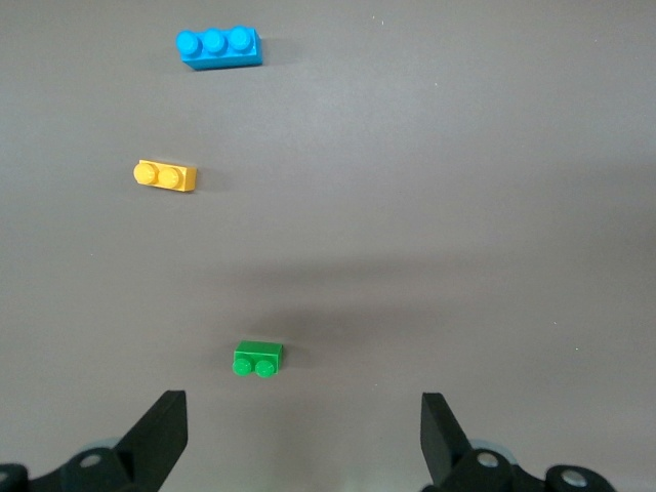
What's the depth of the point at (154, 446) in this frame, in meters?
~0.123 meters
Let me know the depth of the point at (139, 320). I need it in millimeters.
~589 millimeters
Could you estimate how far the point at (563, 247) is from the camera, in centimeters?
~55.4 centimeters
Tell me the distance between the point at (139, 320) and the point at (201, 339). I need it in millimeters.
~96 millimeters
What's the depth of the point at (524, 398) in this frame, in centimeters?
~59.9 centimeters
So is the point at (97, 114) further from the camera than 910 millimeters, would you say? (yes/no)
no
